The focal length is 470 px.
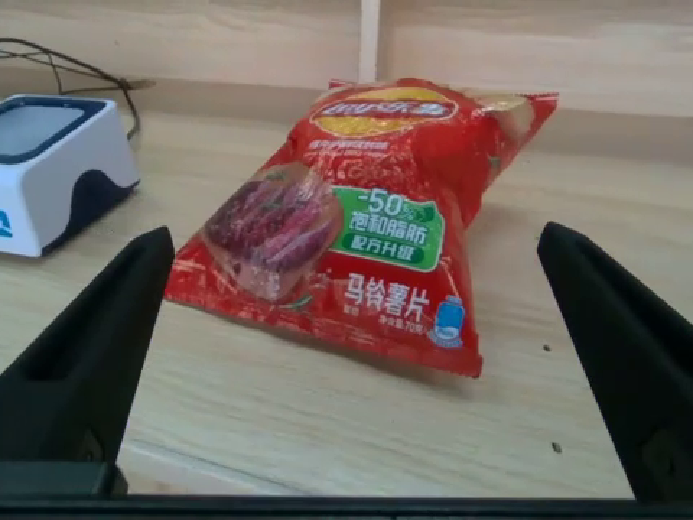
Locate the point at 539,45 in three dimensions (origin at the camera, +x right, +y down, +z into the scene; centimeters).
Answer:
(20.2, -22.6, 50.8)

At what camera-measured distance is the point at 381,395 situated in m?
0.21

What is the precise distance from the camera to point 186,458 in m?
0.18

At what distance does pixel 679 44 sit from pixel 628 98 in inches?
2.38

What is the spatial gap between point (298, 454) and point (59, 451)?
0.432ft

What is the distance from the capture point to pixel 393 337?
0.21 metres

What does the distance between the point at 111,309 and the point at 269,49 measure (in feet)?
1.90

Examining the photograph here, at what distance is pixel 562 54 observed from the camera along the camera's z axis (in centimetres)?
50.6

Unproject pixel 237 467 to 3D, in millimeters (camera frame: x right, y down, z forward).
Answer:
(-43, 81, 182)

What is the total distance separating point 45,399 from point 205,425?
13.7 centimetres

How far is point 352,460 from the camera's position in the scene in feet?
0.60

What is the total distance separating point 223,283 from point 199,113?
0.35 m

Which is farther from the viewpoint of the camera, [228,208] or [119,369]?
[228,208]

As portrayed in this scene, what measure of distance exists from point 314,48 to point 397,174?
419mm

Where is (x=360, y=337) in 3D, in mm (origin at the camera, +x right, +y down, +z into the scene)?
(6, 35, 214)

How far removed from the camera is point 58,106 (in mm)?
329

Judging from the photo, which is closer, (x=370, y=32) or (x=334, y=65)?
(x=370, y=32)

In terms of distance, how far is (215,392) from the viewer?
0.684ft

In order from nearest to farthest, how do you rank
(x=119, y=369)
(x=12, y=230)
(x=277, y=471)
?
(x=119, y=369) → (x=277, y=471) → (x=12, y=230)

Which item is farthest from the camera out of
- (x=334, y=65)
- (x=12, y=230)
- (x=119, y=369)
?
(x=334, y=65)

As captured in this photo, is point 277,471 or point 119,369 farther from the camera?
point 277,471

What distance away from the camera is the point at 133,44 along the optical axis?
640 mm

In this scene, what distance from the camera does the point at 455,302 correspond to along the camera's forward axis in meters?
0.20
